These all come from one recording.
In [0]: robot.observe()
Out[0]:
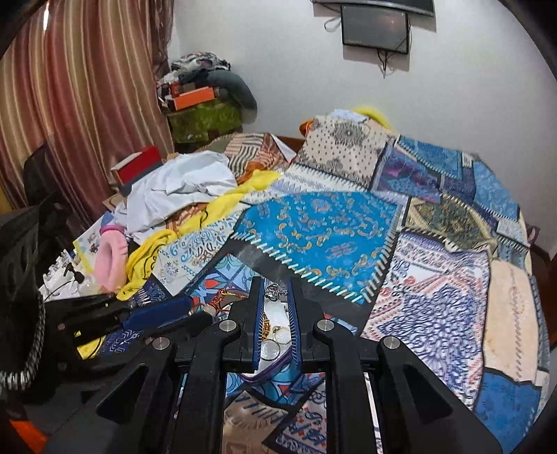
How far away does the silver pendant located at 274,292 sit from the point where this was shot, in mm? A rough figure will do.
Approx. 227 mm.

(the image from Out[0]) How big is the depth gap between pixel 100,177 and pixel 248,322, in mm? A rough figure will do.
Approx. 1088 mm.

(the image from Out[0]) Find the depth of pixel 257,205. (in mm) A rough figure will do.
Approx. 337 mm.

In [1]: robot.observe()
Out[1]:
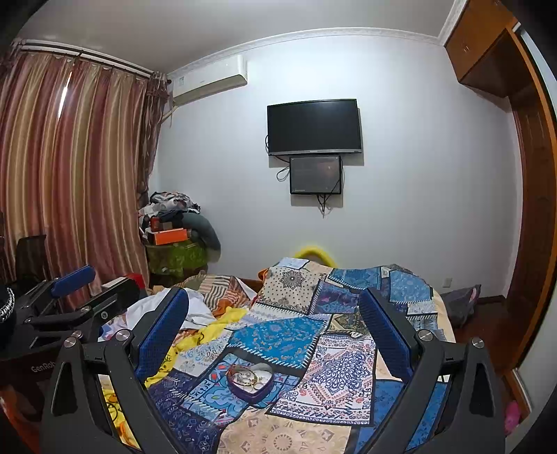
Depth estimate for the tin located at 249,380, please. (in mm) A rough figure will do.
Approx. 366 mm.

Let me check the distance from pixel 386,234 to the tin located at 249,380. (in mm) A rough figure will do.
Approx. 1496 mm.

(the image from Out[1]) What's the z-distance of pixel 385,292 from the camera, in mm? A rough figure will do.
Approx. 801 mm.

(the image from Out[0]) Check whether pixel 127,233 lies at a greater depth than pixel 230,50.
No.

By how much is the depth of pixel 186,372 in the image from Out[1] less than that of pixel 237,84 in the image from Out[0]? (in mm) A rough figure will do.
829 mm.

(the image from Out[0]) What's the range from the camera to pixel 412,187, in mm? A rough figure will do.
Approx. 485 mm.

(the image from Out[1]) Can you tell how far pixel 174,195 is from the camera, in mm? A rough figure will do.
Approx. 1808 mm.

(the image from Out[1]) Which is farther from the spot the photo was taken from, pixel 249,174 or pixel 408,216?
Pixel 249,174.

